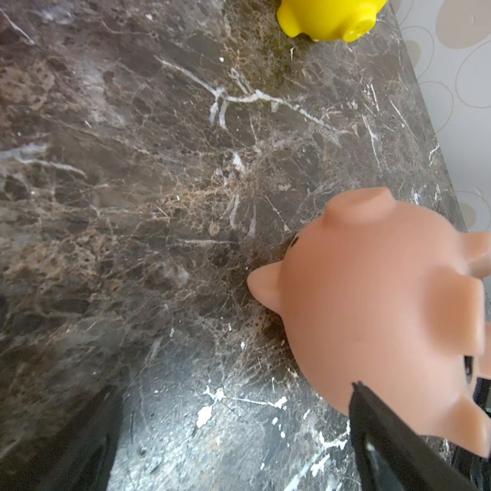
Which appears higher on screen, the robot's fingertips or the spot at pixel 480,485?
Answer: The robot's fingertips are higher in the picture.
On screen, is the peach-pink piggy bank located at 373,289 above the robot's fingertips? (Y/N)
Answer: Y.
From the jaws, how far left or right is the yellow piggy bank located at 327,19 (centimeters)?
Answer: Relative to the jaws, the side-to-side position of the yellow piggy bank located at 327,19 is 8.2 centimeters to the right.
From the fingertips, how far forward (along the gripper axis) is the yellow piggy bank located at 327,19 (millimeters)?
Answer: To be level with the yellow piggy bank located at 327,19, the gripper must still advance 238 millimeters.
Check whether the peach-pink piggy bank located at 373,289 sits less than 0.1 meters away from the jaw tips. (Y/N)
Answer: Y
